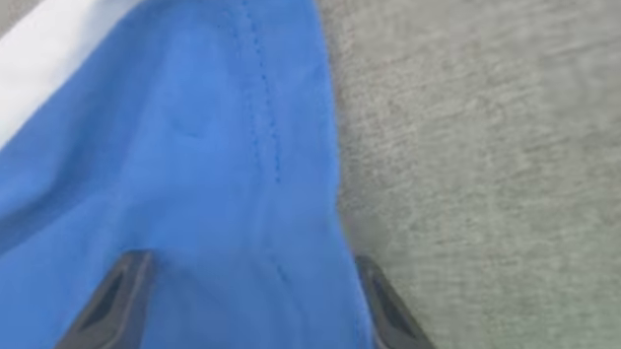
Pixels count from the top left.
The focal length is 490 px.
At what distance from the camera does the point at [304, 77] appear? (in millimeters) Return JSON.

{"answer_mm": 104}

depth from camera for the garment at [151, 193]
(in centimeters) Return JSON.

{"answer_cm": 10.8}

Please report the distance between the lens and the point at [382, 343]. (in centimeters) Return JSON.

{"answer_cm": 8.1}

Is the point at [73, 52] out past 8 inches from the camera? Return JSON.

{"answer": false}

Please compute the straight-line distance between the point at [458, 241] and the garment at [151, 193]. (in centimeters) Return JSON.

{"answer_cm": 6.5}

